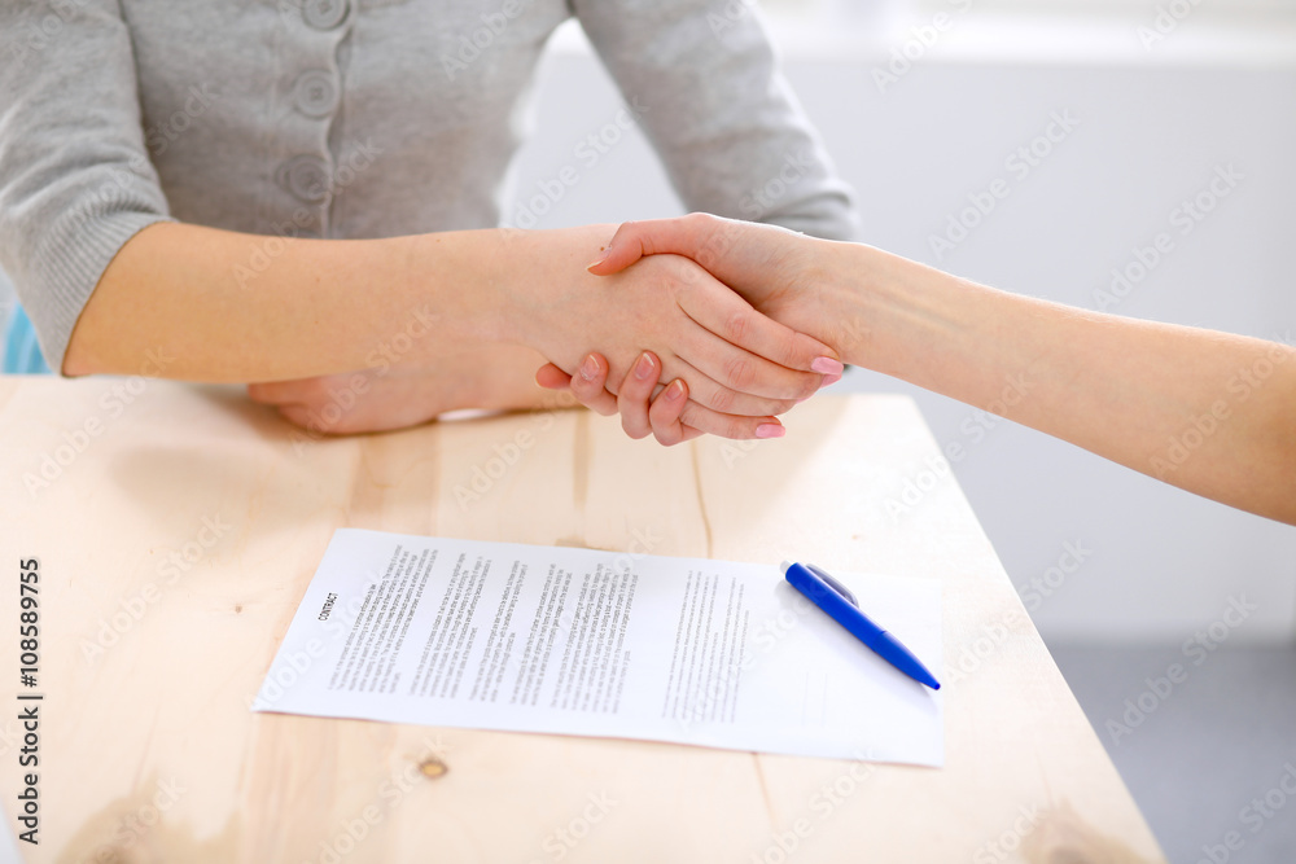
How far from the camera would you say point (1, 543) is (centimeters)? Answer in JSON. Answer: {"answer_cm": 69.8}
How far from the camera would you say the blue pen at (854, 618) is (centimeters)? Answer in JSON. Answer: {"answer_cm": 65.2}
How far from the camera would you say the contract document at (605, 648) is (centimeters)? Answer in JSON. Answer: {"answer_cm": 64.1}
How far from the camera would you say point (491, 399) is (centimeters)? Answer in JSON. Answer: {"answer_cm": 83.0}
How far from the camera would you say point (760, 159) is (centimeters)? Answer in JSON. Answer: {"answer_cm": 93.7}
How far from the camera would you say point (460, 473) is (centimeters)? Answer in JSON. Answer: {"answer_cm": 77.4}
